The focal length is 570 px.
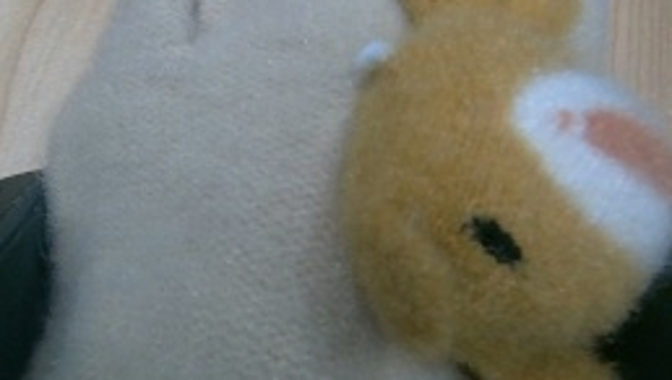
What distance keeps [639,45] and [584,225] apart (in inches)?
3.30

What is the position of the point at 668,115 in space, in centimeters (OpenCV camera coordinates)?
(6.6, -1.5, 12.5)

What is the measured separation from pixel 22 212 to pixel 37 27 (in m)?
0.06

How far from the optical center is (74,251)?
77mm

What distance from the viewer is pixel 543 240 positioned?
2.61 inches

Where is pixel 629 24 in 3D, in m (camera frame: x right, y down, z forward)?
(0.063, -0.036, 0.135)

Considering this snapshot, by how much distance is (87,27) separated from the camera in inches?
4.74

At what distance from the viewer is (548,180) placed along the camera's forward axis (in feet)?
0.22

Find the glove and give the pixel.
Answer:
(227, 266)

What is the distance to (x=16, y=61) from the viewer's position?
0.375 ft

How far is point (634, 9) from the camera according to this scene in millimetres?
137

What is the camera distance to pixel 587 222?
66mm

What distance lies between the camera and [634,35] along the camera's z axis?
13.4 centimetres
